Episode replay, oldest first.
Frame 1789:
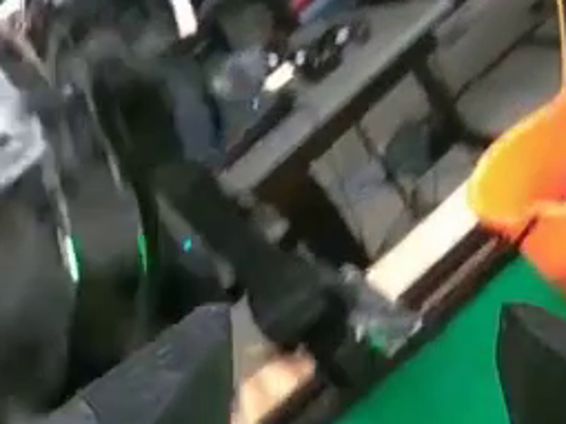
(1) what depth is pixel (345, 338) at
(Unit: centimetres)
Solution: 71.8
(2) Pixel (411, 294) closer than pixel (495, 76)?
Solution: Yep
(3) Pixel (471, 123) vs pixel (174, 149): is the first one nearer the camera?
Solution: Nope
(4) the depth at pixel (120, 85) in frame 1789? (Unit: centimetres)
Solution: 49.6
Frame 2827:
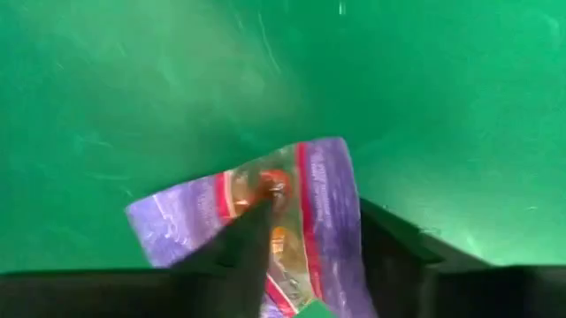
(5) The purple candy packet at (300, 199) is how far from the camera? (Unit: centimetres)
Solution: 9.7
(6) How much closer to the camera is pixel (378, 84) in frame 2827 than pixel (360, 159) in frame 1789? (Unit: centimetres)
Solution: 306.9
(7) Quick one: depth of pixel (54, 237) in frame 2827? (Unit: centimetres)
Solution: 13.7
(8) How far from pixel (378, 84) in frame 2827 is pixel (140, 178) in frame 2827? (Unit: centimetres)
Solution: 10.5
